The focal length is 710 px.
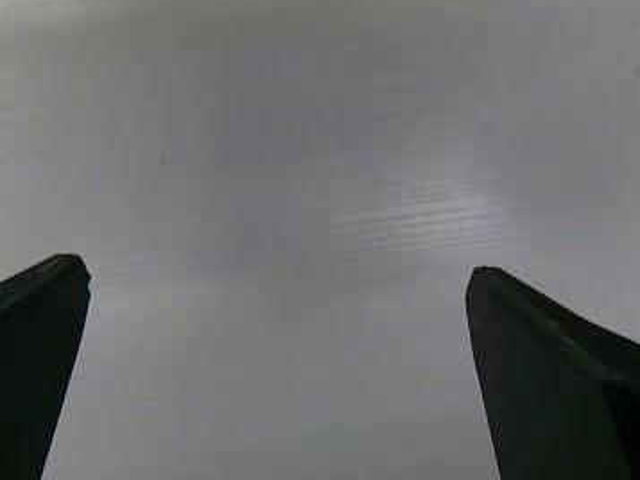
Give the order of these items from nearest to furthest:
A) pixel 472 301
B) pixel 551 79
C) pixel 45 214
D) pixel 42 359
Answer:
pixel 42 359, pixel 472 301, pixel 45 214, pixel 551 79

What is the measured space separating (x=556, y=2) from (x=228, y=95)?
0.409ft

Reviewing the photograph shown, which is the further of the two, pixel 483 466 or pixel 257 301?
pixel 483 466

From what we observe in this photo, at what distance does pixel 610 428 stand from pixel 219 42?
18.2 centimetres

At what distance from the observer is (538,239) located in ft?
0.95

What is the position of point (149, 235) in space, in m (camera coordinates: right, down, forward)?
(-0.060, -0.002, 0.248)

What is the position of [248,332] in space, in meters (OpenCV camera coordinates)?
(-0.028, 0.035, 0.272)

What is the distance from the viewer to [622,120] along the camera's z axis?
0.28 m

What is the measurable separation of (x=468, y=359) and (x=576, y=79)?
0.403 feet

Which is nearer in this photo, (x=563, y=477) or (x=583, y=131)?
(x=563, y=477)

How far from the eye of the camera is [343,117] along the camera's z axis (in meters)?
0.25

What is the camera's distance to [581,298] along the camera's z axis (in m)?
0.31

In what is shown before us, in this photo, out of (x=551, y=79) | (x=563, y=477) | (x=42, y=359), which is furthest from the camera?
(x=551, y=79)

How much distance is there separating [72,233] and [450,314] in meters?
0.15

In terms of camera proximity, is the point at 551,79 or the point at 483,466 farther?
the point at 483,466

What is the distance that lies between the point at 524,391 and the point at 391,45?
0.525 ft

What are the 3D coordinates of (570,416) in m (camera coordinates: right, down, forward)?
(0.033, 0.023, 0.094)

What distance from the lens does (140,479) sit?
28.5 cm

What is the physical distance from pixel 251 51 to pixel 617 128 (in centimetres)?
15.1

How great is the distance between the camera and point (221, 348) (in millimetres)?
272

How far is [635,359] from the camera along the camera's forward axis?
94 millimetres

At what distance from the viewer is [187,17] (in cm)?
22.3

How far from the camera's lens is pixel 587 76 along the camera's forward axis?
0.27 meters
